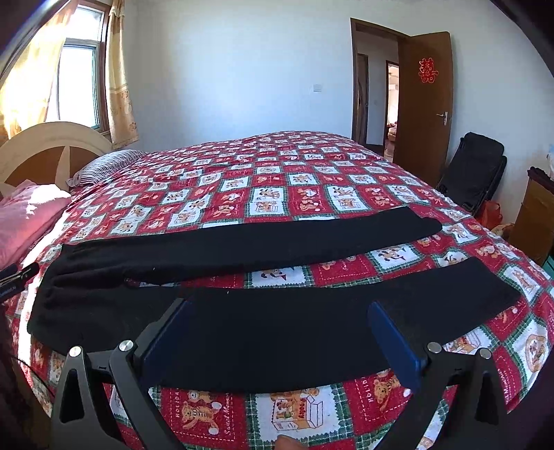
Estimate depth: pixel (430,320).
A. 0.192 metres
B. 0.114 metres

A. 0.192 metres

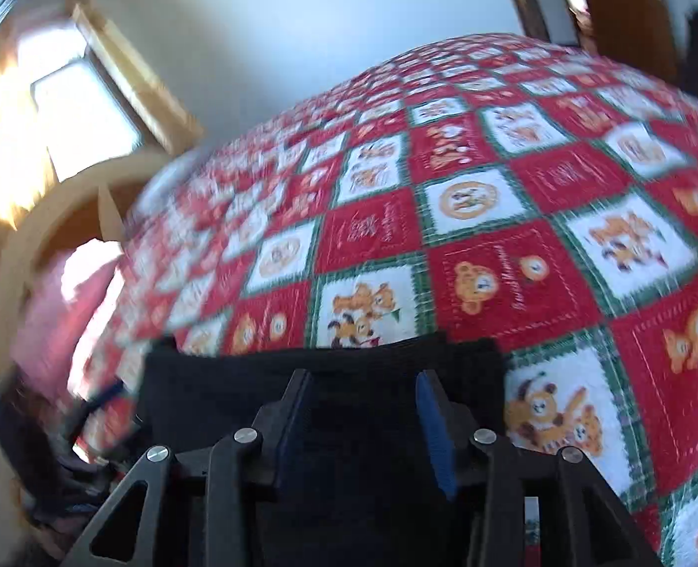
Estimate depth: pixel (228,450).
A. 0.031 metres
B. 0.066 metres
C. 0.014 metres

B. 0.066 metres

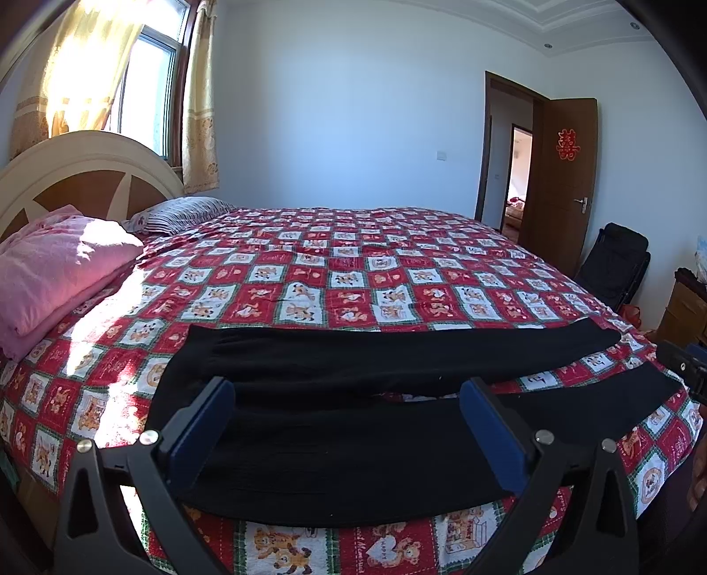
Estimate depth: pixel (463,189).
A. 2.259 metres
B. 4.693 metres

A. 2.259 metres

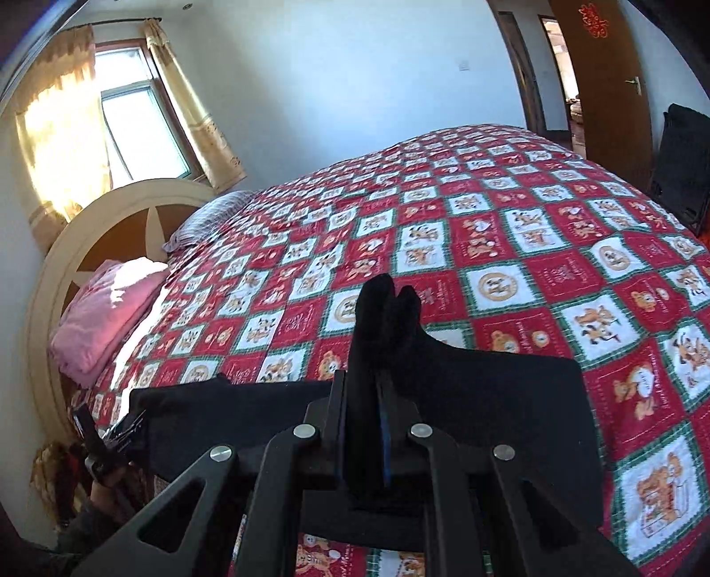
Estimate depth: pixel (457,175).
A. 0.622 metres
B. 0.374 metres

A. 0.622 metres

